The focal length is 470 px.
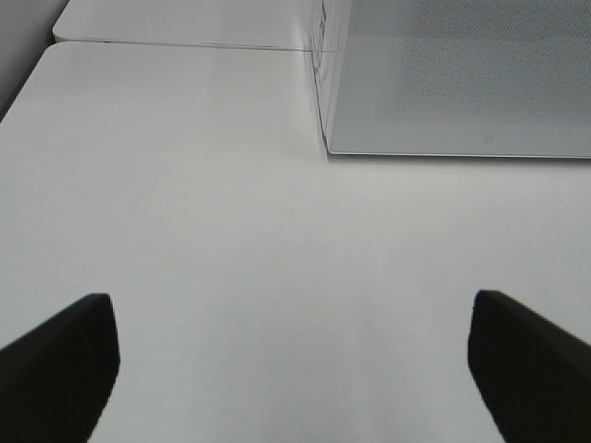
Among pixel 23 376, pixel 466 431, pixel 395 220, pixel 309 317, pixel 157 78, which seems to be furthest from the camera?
pixel 157 78

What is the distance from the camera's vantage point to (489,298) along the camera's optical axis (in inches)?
4.51

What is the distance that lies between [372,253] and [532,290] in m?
0.145

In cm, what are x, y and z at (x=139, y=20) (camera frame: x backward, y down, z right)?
(-70.6, -30.1, -23.4)

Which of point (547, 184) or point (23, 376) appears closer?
point (23, 376)

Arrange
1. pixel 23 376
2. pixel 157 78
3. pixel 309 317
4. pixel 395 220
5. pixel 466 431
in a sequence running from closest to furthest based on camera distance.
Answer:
1. pixel 23 376
2. pixel 466 431
3. pixel 309 317
4. pixel 395 220
5. pixel 157 78

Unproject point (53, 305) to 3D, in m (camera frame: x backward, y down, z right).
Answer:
(-0.392, 0.068, -0.197)

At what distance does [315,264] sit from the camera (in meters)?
0.437

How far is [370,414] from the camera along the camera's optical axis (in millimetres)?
351

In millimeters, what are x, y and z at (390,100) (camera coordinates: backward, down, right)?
(-470, -121, 95)

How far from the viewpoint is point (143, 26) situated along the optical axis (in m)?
0.697

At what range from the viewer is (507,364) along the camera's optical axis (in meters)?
0.105

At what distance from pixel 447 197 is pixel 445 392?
0.694 feet

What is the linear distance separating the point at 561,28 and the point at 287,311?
351 mm

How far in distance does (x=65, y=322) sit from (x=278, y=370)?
0.286 metres

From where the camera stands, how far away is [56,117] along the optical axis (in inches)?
21.70

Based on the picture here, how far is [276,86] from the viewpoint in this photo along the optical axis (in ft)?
2.038

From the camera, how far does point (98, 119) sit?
1.812 ft

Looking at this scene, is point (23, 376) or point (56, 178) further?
point (56, 178)

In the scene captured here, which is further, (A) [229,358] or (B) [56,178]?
(B) [56,178]

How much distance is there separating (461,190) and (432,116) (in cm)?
8.7

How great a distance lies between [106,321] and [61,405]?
0.077ft

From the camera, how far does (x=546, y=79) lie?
465 mm
